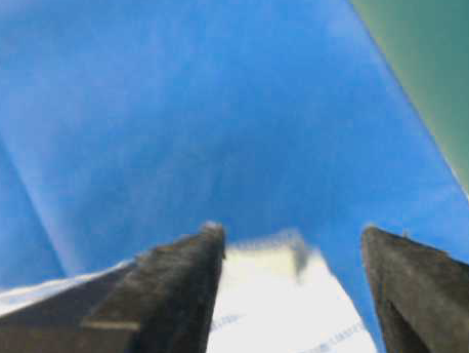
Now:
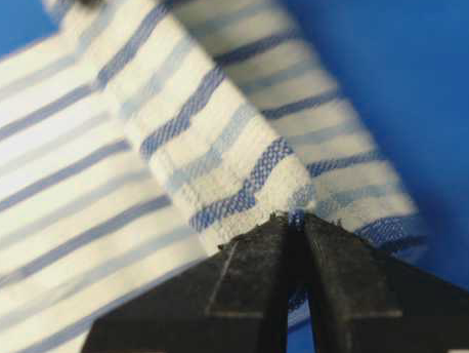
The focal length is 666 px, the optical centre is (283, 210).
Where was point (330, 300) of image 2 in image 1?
on the gripper
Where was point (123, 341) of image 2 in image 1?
on the gripper
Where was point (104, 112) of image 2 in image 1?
out of view
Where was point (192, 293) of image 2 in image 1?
on the gripper
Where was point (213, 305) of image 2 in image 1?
on the gripper
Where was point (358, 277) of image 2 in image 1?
on the gripper
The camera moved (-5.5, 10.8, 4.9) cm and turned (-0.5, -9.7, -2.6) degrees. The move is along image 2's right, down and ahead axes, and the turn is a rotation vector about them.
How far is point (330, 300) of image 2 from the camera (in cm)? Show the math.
Same point in image 1: it moves with the camera, so can't triangulate
Estimated depth ≈ 10.5 cm
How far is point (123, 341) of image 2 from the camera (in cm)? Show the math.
Same point in image 1: it moves with the camera, so can't triangulate
Estimated depth ≈ 8.2 cm
